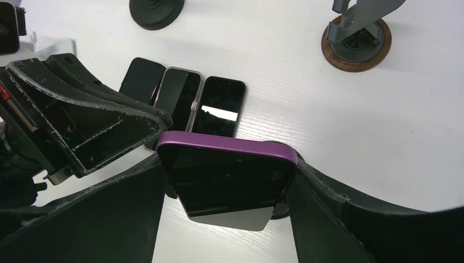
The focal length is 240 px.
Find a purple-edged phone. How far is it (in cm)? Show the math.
Location: (231, 173)
Opposite edges: (168, 175), (285, 189)
Size in the image = sqrt((285 - 168)^2 + (189 - 175)^2) = 118 px
True size ≈ 6.6 cm
Distance = focal length * true size / size in the image = 240 * 6.6 / 118 = 13.4 cm
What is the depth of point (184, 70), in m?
0.405
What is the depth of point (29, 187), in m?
0.254
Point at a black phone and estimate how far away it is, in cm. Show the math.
Location: (221, 99)
Opposite edges: (199, 102), (239, 112)
Size in the image = sqrt((239 - 199)^2 + (112 - 102)^2) = 41 px
True size ≈ 6.9 cm
Distance = focal length * true size / size in the image = 240 * 6.9 / 41 = 40.4 cm
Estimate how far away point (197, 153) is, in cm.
11.4
